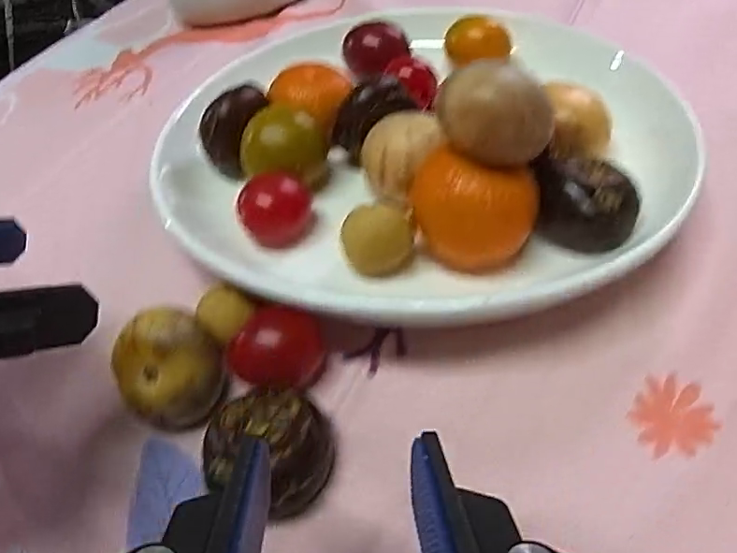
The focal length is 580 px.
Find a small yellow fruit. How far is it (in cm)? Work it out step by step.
Position in the image: (399, 140)
Opposite edges: (372, 191), (421, 112)
Size in pixels = √((421 - 372)² + (191 - 112)²) = 93 px
Actual size ≈ 3.9 cm
Distance = focal length · actual size / size in pixels = 580 · 3.9 / 93 = 24.3 cm
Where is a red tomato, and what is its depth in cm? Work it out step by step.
Position in the image: (281, 347)
Opposite edges: (229, 344), (325, 349)
Size in pixels = √((325 - 229)² + (349 - 344)²) = 96 px
Actual size ≈ 3.2 cm
Distance = focal length · actual size / size in pixels = 580 · 3.2 / 96 = 19.3 cm
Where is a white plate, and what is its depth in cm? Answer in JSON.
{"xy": [659, 140], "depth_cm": 23.1}
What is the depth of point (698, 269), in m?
0.204
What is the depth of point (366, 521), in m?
0.163
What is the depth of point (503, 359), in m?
0.193
